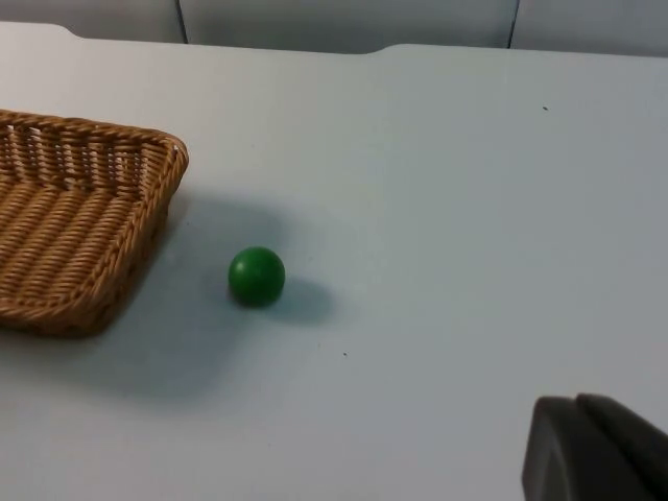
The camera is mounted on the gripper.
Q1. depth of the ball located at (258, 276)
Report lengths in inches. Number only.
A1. 18.5

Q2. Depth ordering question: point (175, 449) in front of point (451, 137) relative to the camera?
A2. yep

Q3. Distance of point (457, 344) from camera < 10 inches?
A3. nope

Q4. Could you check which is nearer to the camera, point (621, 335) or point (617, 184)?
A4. point (621, 335)

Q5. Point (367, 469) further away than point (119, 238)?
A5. nope

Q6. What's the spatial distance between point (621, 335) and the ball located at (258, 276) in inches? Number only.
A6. 10.7

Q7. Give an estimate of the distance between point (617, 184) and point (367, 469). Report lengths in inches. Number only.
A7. 14.3

